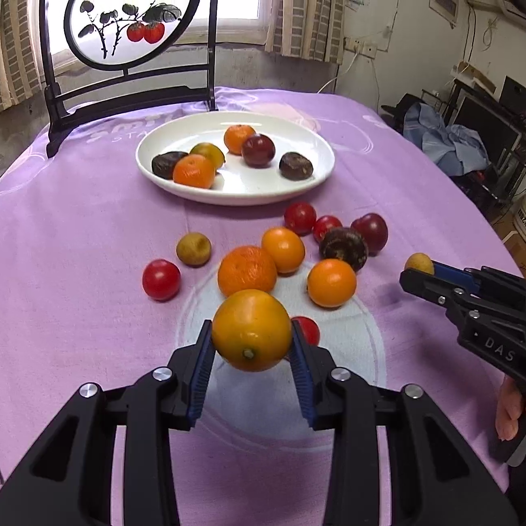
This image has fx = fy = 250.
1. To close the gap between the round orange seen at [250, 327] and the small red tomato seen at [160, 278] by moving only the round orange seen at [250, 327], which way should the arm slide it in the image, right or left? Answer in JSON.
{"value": "left"}
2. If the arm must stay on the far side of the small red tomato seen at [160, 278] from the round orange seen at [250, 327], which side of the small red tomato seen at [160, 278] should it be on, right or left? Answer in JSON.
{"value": "left"}
